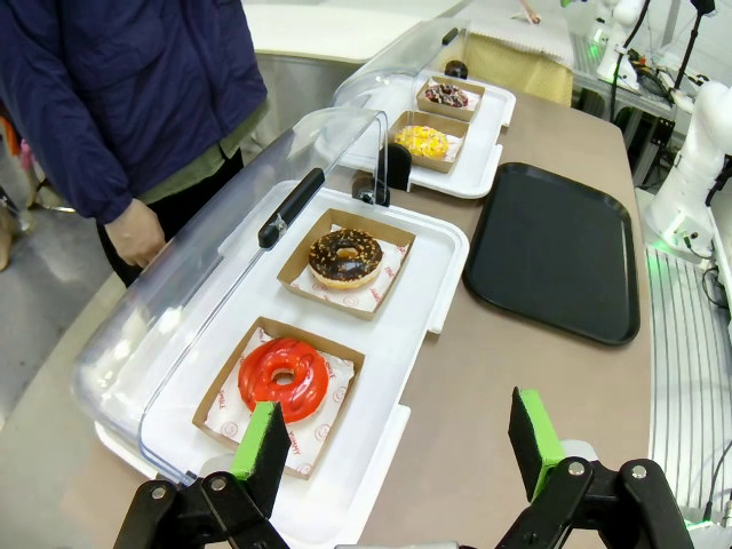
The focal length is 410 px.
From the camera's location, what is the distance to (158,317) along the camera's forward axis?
0.271m

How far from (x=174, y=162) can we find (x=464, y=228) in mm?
482

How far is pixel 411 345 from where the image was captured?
1.530ft

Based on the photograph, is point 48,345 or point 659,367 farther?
point 48,345

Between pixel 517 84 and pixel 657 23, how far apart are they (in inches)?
51.02

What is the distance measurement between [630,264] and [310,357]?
51.7cm

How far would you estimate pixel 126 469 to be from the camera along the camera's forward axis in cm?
35.8

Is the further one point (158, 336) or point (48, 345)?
point (48, 345)

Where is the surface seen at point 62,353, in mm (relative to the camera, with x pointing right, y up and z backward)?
(-1258, -304, -1377)

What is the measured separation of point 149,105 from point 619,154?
939 mm

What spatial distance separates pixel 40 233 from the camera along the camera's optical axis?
1.810 metres

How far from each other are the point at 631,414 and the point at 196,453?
1.639ft

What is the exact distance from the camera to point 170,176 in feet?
2.102

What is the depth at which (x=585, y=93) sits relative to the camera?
1.670 m

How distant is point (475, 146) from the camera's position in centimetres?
74.5

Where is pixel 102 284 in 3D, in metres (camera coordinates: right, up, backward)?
(-1.181, -0.016, -1.602)

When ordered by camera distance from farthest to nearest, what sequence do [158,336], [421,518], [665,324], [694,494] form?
1. [665,324]
2. [694,494]
3. [421,518]
4. [158,336]

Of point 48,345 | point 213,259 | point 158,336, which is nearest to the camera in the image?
point 158,336

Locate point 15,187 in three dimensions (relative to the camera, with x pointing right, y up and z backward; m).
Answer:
(-2.414, 0.646, -2.067)

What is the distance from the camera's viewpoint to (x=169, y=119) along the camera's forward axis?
1.873ft

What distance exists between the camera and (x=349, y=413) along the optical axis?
1.351 feet

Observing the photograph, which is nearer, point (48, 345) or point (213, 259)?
point (213, 259)

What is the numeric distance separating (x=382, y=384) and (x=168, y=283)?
24.6cm
